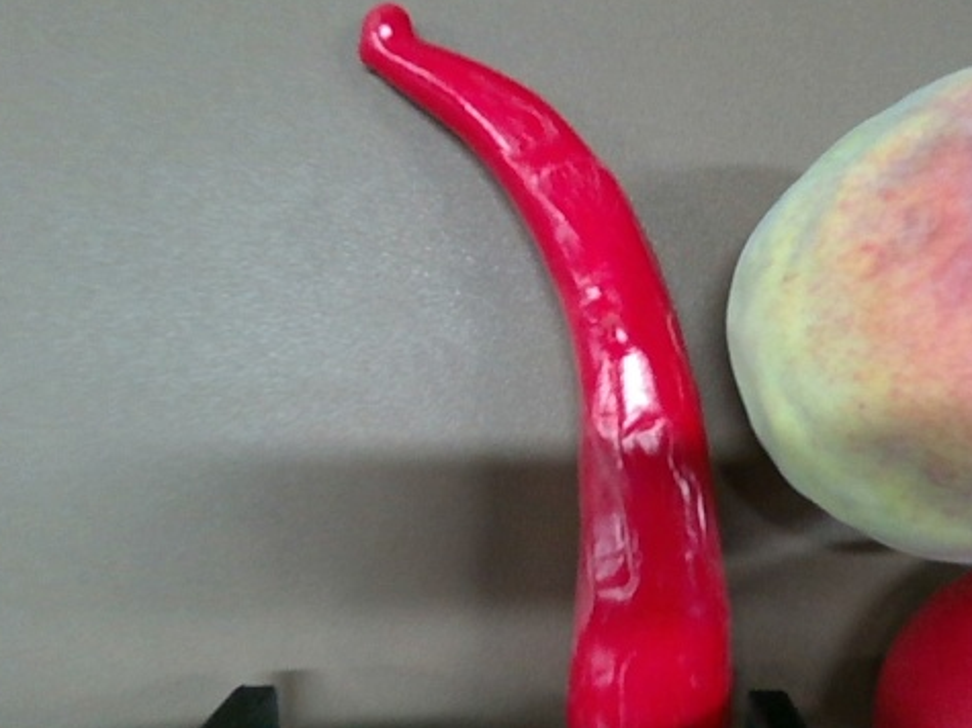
Prompt: If a person looks straight into the lens, is the chili pepper at (651, 641) on their right side relative to the peach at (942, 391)?
Response: yes

Prompt: If the picture were gradually cropped from its right side, which of the peach or the chili pepper at (651, 641) would survive longer?
Response: the chili pepper

